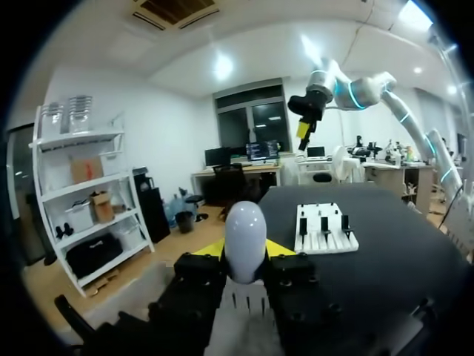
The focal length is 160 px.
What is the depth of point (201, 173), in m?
2.833
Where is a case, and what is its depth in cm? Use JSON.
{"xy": [244, 239], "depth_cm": 8.4}
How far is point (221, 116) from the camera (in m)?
3.538
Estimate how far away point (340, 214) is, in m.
0.432
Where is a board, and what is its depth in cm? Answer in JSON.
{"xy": [325, 232], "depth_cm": 33.4}
